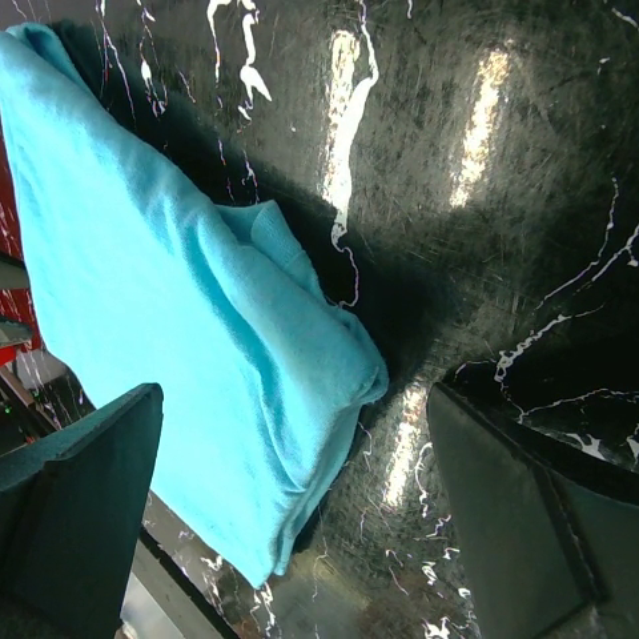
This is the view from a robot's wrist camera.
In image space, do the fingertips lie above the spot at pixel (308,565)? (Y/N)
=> Y
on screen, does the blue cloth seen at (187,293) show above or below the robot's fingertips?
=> above
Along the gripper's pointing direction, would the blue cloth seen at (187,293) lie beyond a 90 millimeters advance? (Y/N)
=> N
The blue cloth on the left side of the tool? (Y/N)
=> Y
